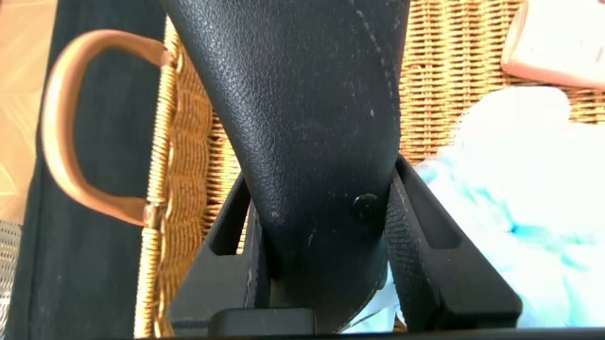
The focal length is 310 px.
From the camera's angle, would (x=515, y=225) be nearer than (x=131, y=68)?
Yes

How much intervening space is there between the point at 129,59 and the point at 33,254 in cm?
20.5

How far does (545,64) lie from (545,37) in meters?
0.017

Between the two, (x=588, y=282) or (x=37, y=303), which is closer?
(x=588, y=282)

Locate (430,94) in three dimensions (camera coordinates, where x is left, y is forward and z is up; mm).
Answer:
(-103, 233, 57)

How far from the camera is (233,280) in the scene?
2.98 inches

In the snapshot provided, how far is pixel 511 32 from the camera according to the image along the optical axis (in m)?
0.213

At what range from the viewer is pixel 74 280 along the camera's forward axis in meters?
0.271

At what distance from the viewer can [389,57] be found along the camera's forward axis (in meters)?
0.081

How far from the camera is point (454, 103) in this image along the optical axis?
230 millimetres

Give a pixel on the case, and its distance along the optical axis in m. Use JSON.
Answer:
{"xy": [302, 142], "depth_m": 0.083}

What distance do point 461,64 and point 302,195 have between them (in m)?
0.208

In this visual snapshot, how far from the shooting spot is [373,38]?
0.077 m

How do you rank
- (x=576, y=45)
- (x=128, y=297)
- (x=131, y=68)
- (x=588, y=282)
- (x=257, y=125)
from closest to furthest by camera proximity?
(x=257, y=125)
(x=588, y=282)
(x=576, y=45)
(x=128, y=297)
(x=131, y=68)

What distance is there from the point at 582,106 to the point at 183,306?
28.1cm

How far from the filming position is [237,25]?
0.222 ft

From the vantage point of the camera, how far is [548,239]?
11.9cm

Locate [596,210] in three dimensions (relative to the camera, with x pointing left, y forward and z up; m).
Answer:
(-0.117, 0.118, -0.016)
